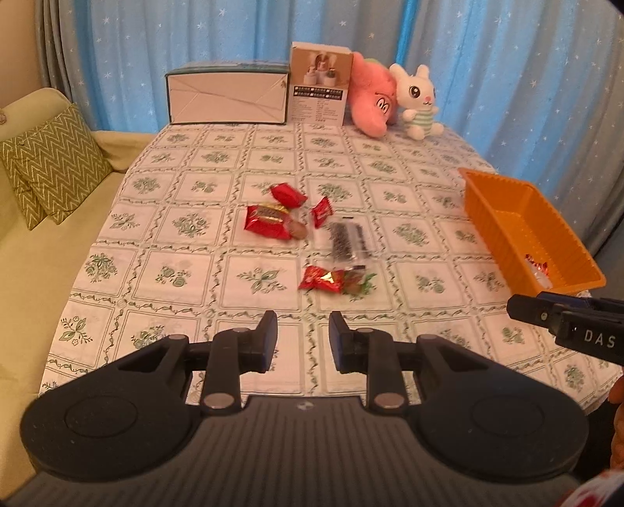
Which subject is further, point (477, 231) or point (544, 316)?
point (477, 231)

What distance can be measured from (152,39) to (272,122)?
0.720m

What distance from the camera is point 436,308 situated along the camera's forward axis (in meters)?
0.311

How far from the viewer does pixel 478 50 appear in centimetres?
65.2

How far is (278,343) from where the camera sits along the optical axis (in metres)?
0.269

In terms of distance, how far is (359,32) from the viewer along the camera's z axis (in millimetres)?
669

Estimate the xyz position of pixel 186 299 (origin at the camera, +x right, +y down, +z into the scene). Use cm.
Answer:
(-12.5, 5.6, 28.9)

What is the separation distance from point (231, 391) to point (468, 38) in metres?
1.027

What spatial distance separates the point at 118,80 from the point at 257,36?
0.645 m

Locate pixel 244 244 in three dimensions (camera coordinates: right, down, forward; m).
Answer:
(-0.073, -0.003, 0.355)

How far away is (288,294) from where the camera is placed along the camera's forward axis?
0.310 m

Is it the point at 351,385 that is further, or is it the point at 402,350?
the point at 351,385

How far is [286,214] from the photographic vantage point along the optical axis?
1.202 feet

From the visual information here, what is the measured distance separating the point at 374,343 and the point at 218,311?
0.226m

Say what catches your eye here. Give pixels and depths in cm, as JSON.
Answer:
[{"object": "red-green candy", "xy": [335, 279], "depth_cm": 30.8}, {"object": "desk", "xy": [164, 250], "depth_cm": 33.4}, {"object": "red chocolate bar pack", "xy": [267, 222], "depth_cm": 34.9}]

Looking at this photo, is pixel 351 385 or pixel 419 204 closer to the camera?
pixel 351 385

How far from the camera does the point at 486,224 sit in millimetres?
386

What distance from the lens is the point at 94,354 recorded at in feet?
0.738
